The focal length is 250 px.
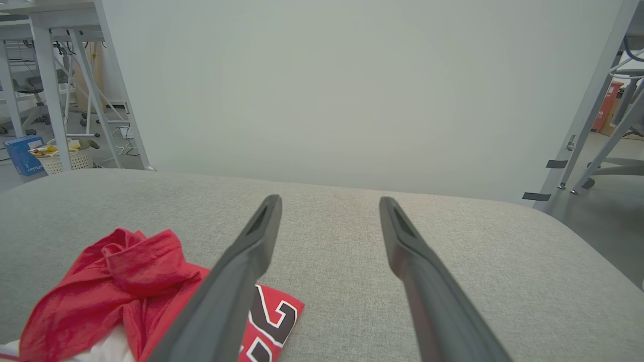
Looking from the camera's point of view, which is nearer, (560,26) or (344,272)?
(344,272)

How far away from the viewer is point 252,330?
0.623ft

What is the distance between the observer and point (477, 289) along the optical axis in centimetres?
26.5

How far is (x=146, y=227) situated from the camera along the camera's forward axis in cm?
34.3

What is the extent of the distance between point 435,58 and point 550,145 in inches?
13.82

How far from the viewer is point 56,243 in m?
0.31

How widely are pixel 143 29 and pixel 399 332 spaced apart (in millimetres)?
869

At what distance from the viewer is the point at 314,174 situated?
2.397ft

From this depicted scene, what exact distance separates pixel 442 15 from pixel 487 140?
1.002 feet

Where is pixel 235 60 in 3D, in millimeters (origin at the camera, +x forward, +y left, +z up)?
(623, 215, 306)

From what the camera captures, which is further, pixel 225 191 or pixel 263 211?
pixel 225 191

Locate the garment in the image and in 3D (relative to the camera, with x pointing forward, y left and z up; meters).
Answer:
(121,291), at (0.200, 0.166, -0.093)

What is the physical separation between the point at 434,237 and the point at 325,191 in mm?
207

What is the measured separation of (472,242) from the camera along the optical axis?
34.0cm

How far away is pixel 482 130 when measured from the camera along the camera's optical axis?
23.00 inches

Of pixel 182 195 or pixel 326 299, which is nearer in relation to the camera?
pixel 326 299

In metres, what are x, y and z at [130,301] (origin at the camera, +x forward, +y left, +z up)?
(0.198, 0.156, -0.100)

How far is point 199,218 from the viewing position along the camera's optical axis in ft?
1.19
